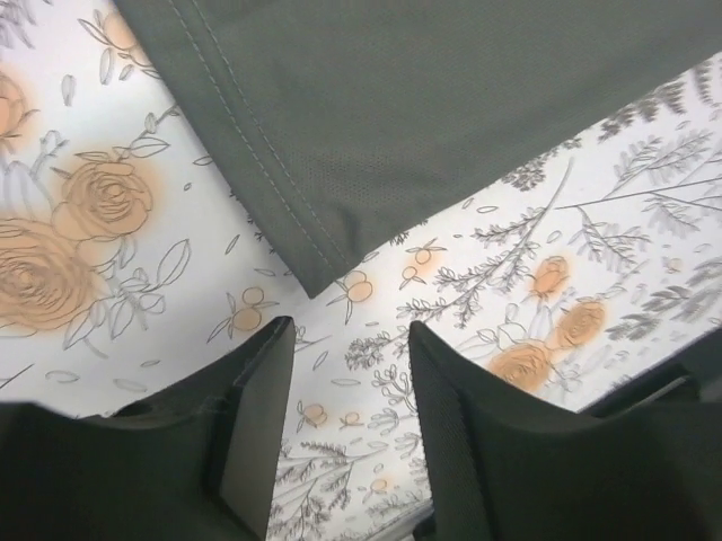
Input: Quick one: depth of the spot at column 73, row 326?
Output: I'd estimate 164 mm.
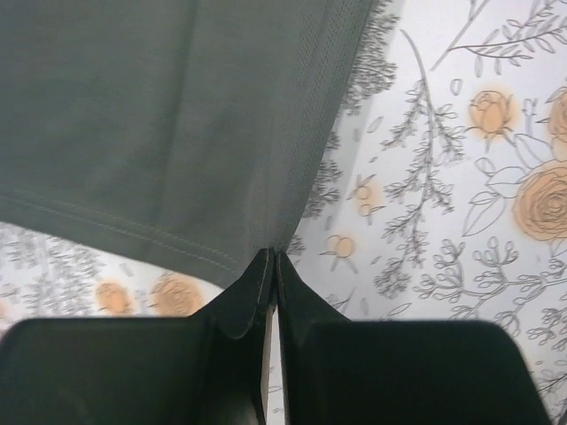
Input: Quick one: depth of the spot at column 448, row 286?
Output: I'd estimate 184 mm.
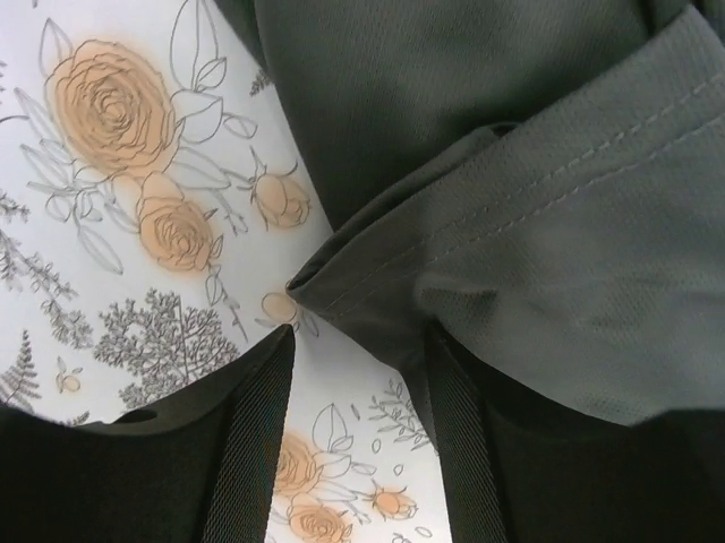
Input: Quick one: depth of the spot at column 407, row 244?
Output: I'd estimate 121 mm.
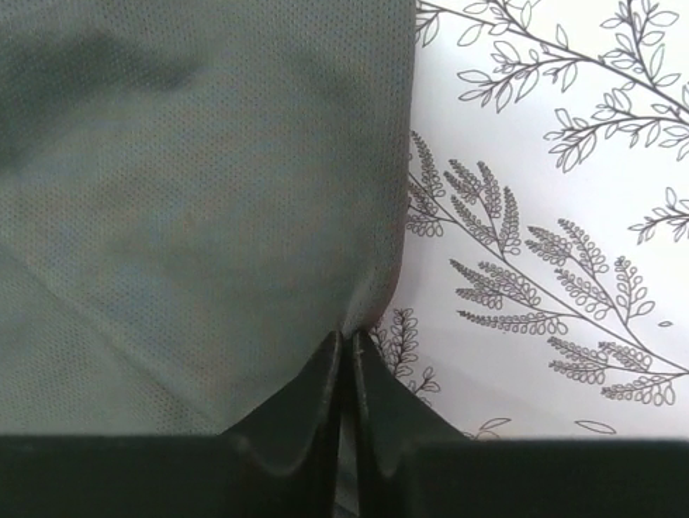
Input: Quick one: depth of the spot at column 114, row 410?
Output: I'd estimate 162 mm.
